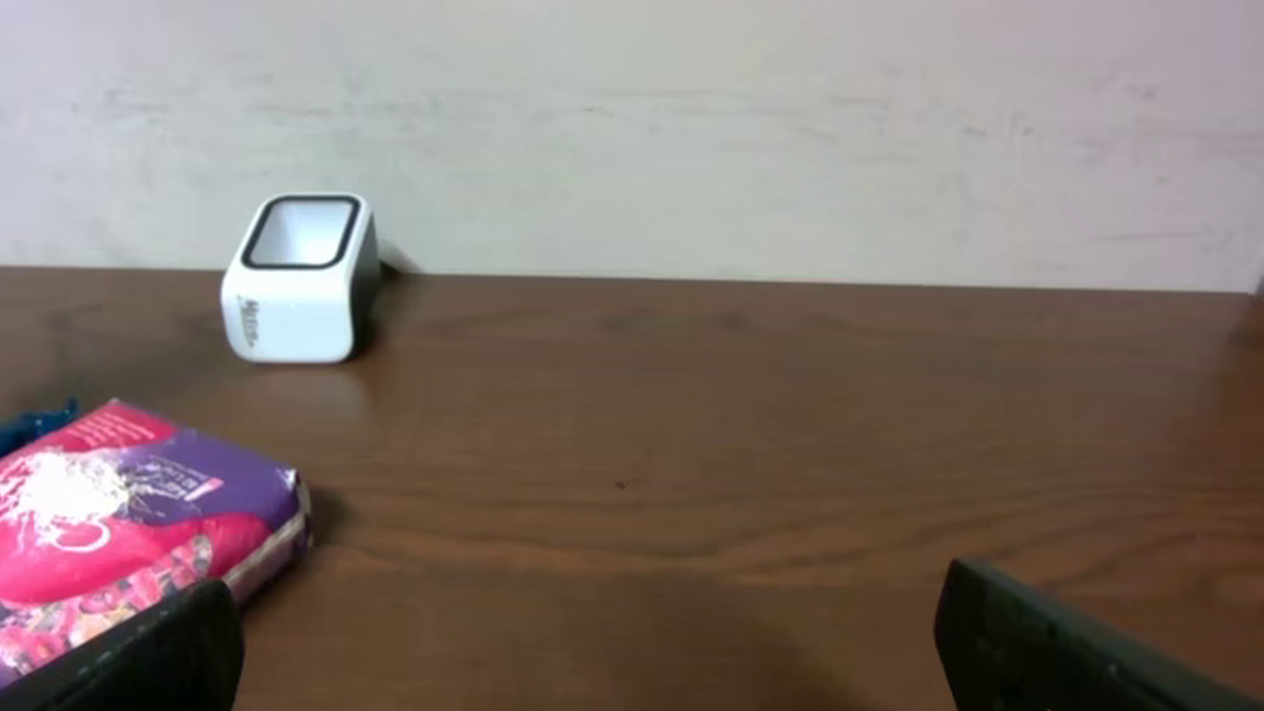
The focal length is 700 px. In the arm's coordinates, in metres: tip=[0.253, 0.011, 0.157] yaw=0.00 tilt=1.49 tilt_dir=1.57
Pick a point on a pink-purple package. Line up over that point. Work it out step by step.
Pink-purple package: pixel (133, 509)
Going straight down, the gripper lands: below the image
Error right in the image ≈ -0.173 m
Error up in the image ≈ 0.142 m
Image right, in the arm's axes = (cos(yaw), sin(yaw)) = (cos(0.00), sin(0.00)) = (1.000, 0.000)
Image up, in the arm's axes = (-sin(yaw), cos(yaw)) = (0.000, 1.000)
Move = error right × image right + error up × image up = -0.173 × (1.000, 0.000) + 0.142 × (0.000, 1.000) = (-0.173, 0.142) m
Target = tip + move = (0.253, 0.011) + (-0.173, 0.142) = (0.080, 0.153) m
Distance to move = √((-0.173)² + 0.142²) = 0.224 m
Lined up to begin with (within 0.02 m)? 0.224 ≥ 0.02, so no
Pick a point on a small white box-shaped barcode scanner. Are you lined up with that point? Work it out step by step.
Small white box-shaped barcode scanner: pixel (304, 276)
Going straight down, the gripper lands: below the image
Error right in the image ≈ -0.183 m
Error up in the image ≈ 0.370 m
Image right, in the arm's axes = (cos(yaw), sin(yaw)) = (cos(0.00), sin(0.00)) = (1.000, 0.000)
Image up, in the arm's axes = (-sin(yaw), cos(yaw)) = (0.000, 1.000)
Move = error right × image right + error up × image up = -0.183 × (1.000, 0.000) + 0.370 × (0.000, 1.000) = (-0.183, 0.370) m
Target = tip + move = (0.253, 0.011) + (-0.183, 0.370) = (0.070, 0.381) m
Distance to move = √((-0.183)² + 0.370²) = 0.413 m
Lined up (within 0.02 m)? 0.413 ≥ 0.02, so no
